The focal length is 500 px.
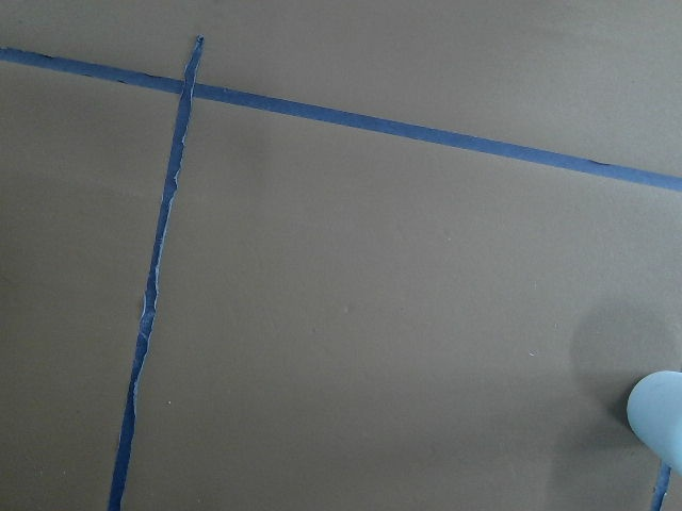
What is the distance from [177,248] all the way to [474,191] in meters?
0.219

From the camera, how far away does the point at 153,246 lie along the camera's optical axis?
1.170 feet

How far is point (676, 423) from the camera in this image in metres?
0.318

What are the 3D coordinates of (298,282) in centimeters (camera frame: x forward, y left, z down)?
(36.0, 3.1, 1.8)

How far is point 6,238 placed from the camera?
13.93 inches

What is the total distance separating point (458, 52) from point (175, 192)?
22.8 centimetres

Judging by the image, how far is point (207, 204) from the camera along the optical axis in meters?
0.357

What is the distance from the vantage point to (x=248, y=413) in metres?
0.362

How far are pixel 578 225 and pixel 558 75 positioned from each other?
0.111 m

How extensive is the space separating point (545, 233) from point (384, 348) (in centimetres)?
14.5

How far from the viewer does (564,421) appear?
1.211 ft

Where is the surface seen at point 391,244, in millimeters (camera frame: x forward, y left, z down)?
(361, -37, -10)

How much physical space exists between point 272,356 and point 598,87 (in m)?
0.309

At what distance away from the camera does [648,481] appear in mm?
372

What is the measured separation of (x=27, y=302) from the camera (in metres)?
0.355

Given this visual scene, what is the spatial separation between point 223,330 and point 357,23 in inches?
9.51

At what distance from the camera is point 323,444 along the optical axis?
36.5 centimetres

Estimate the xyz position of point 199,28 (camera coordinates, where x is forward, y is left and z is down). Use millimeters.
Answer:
(353, 101, -164)
